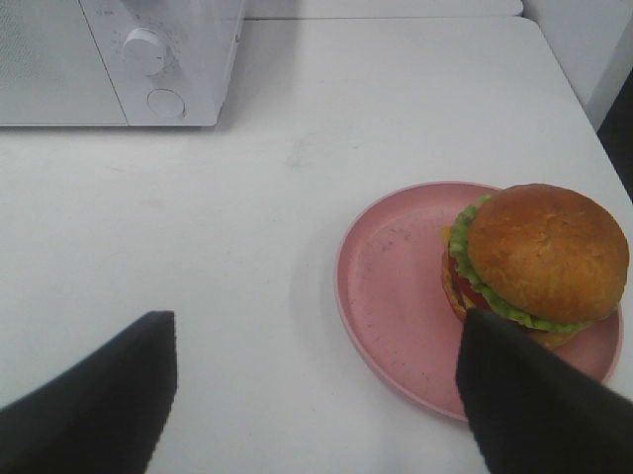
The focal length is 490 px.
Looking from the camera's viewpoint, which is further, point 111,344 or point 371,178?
point 371,178

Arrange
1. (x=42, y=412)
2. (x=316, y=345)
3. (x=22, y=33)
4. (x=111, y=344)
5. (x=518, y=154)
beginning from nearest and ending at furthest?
(x=42, y=412), (x=111, y=344), (x=316, y=345), (x=22, y=33), (x=518, y=154)

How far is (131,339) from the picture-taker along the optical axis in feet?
0.324

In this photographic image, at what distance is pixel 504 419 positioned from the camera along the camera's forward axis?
0.097 m

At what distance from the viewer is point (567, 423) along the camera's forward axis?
7.6 cm

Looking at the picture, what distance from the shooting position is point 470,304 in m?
0.349

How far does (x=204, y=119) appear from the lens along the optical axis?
512mm

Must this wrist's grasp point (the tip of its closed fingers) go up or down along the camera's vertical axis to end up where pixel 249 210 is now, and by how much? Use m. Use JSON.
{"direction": "up", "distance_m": 0.038}

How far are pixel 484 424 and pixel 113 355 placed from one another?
7.7 cm

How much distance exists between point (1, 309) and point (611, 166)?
56.5 cm

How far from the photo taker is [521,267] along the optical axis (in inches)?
12.38

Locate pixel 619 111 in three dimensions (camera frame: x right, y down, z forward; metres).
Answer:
(0.350, -0.124, 0.576)

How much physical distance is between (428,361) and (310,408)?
92mm

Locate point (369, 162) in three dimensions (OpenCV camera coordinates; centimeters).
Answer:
(5.3, -5.6, 49.9)

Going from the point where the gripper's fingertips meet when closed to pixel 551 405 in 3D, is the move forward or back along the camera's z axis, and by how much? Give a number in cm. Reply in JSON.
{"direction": "back", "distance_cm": 4.0}

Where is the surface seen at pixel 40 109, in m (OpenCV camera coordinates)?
(-0.281, -0.111, 0.507)

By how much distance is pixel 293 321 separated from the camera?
1.263ft

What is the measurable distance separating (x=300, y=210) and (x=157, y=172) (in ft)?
0.506

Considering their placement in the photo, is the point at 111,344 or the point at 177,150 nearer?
the point at 111,344

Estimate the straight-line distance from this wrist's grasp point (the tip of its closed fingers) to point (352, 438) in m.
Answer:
0.238

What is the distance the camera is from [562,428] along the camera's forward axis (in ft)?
0.253

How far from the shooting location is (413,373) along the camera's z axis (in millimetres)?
354

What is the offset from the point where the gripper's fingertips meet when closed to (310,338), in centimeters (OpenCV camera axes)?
(-0.5, 6.0, 25.5)

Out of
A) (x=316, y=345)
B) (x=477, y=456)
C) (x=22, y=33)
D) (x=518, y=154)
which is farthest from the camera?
(x=518, y=154)

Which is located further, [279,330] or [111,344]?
[279,330]

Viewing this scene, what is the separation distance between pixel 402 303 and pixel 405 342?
0.033 metres

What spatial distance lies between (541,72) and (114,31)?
18.62 inches
